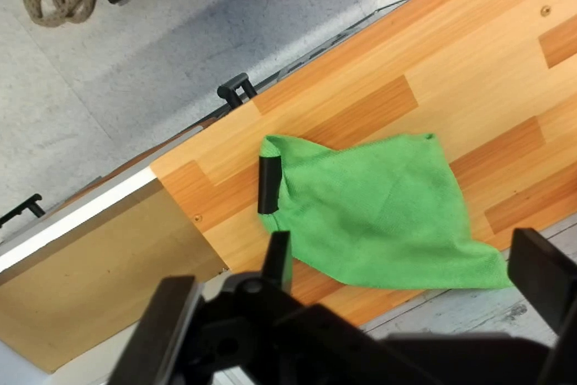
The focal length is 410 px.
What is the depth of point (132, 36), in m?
0.81
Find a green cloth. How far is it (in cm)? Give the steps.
Position in the image: (373, 216)
Opposite edges: (258, 213), (467, 211)
Span in pixels = sqrt((467 - 258)^2 + (213 - 211)^2) = 209 px
Physical span: about 17.2 cm
Distance from the camera = focal length * physical span / span in pixels = 410 * 17.2 / 209 = 33.7 cm
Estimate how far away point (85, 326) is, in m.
0.52
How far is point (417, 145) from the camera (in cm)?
31.0
